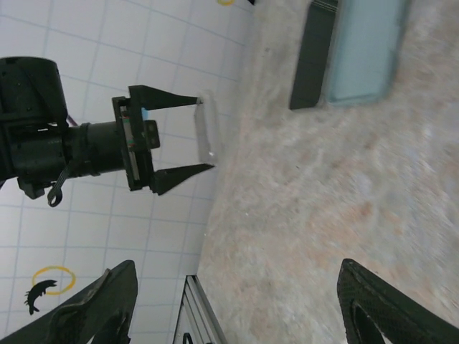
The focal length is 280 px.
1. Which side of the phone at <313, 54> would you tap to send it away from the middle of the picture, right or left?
left
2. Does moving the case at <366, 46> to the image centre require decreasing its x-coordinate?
yes
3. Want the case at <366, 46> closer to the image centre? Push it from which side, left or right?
right
